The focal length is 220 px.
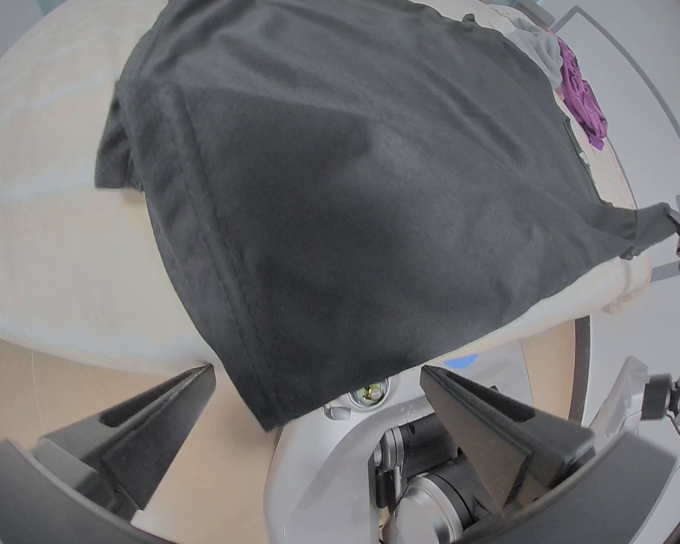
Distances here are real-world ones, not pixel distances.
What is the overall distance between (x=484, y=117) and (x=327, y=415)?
32.7 cm

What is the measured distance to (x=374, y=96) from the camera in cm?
10.2

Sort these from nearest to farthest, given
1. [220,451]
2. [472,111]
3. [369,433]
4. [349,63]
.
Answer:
[349,63], [472,111], [369,433], [220,451]

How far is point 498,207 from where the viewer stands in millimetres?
128

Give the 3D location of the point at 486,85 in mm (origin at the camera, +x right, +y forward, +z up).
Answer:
(144, 152, 173)

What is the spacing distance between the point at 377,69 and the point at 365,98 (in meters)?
0.03

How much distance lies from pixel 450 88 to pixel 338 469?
1.356 feet

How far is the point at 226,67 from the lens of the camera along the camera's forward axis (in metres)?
0.08

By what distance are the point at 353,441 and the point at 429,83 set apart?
1.189ft

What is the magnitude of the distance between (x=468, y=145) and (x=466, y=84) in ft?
0.26

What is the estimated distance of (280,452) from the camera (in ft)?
0.82

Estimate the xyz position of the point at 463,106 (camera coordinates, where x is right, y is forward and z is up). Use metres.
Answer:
(0.089, 0.124, 0.114)

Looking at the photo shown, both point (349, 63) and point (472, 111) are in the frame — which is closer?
point (349, 63)

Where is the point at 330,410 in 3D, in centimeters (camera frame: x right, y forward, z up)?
(-0.8, 23.7, -16.1)

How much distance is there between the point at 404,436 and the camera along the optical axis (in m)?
0.29

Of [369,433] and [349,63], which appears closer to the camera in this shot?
[349,63]

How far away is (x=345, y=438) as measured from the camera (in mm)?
239

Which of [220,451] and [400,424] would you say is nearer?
[400,424]

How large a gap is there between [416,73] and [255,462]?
690mm

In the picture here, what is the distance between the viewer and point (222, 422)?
40.3 centimetres

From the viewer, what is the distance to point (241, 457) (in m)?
0.40

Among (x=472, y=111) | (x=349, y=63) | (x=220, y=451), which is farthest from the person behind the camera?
(x=220, y=451)

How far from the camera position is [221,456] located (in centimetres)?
38.3
